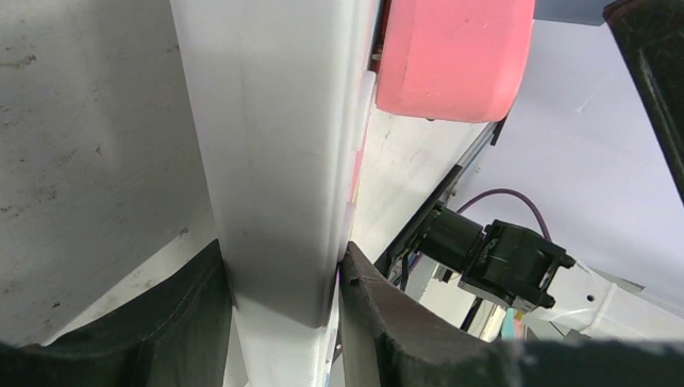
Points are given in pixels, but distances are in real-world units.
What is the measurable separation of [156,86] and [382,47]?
0.184 ft

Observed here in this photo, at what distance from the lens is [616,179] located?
2.354 feet

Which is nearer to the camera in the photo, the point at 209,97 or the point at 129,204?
the point at 209,97

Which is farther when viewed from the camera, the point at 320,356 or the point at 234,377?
the point at 234,377

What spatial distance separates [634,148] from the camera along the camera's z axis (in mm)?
682

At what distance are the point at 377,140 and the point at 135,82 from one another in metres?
0.19

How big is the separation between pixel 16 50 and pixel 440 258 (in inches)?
19.62

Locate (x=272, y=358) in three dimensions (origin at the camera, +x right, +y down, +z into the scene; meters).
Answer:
(-0.024, 0.057, 0.156)

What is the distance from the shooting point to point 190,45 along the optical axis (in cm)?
7.2

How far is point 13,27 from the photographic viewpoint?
76 mm

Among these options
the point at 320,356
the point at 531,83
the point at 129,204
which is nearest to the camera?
the point at 129,204

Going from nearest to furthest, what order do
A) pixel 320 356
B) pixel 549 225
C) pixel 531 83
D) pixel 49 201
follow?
1. pixel 49 201
2. pixel 320 356
3. pixel 531 83
4. pixel 549 225

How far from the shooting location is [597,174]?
73.0 centimetres

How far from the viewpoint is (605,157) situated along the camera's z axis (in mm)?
710

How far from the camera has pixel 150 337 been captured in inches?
2.76

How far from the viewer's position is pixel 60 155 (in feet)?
0.32

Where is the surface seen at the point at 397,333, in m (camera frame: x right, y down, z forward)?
(0.009, 0.023, 0.077)

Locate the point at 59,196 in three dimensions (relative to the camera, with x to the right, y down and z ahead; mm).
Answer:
(-65, 1, 100)

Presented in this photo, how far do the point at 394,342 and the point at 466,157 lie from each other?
1.958 feet

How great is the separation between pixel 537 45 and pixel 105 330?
2.392 feet

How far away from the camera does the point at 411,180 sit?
416mm

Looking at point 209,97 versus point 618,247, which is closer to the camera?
point 209,97

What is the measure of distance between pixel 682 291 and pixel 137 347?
34.83 inches
